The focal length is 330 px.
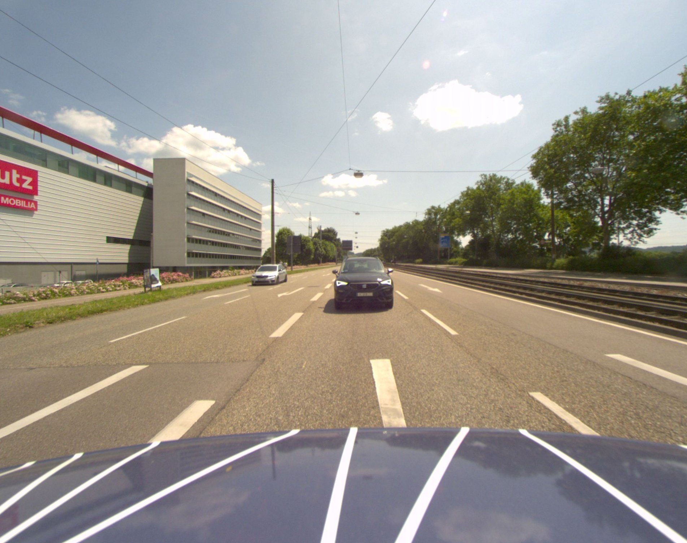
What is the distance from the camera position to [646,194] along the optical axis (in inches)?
955

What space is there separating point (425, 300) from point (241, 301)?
7686mm

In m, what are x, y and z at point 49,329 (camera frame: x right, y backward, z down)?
(-8.09, -9.42, 1.58)

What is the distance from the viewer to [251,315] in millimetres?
10452

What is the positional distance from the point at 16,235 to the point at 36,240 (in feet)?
11.4

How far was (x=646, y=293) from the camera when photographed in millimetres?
13735

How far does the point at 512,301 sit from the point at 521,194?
44.5 metres

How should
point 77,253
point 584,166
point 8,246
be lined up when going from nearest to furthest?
point 584,166
point 8,246
point 77,253

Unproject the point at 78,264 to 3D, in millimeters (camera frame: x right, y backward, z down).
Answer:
(-53174, -68137, -1499)

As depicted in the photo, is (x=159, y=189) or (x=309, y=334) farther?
(x=159, y=189)

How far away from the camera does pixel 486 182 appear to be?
5709cm

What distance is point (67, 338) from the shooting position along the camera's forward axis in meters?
8.10

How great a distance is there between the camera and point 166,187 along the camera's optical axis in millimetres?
76275

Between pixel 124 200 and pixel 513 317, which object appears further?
pixel 124 200

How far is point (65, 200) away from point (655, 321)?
84735mm

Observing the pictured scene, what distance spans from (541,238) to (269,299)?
1815 inches

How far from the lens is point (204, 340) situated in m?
7.30

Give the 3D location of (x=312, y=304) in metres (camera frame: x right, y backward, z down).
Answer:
(-1.14, -12.66, 1.23)

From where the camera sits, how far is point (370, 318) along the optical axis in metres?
8.98

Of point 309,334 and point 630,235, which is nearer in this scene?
point 309,334

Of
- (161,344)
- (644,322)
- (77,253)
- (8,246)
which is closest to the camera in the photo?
(161,344)

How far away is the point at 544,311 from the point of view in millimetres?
9079

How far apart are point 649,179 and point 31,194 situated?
84.1 metres
